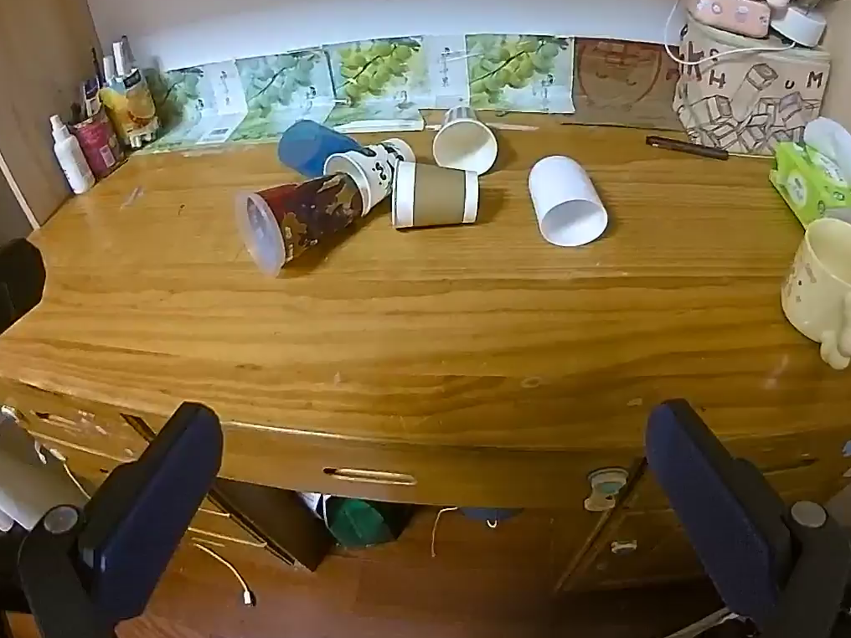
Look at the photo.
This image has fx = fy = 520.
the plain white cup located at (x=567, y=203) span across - 6.2 cm
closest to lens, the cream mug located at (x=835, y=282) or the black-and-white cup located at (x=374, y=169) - the cream mug
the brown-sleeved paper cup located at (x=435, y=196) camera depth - 49.3 cm
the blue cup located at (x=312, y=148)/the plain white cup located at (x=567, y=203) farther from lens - the blue cup
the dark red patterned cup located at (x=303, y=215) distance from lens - 47.0 cm
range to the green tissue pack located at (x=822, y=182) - 44.0 cm
